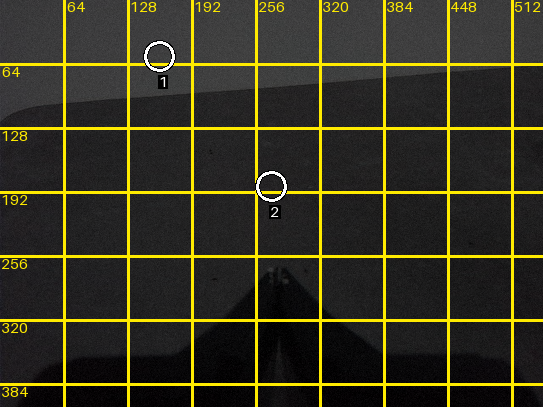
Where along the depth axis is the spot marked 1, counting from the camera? approximately 696mm
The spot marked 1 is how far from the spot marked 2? approximately 417mm
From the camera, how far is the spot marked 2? approximately 431mm
